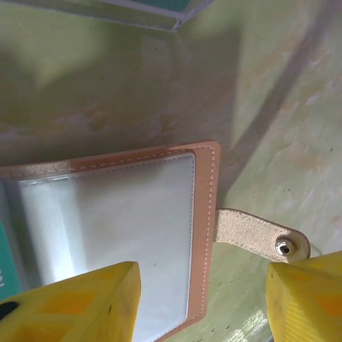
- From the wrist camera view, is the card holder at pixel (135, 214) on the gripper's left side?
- yes
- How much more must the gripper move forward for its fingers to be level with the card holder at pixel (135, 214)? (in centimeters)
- In the pointing direction, the distance still to close between the jaws and the card holder at pixel (135, 214) is 1.3 cm.
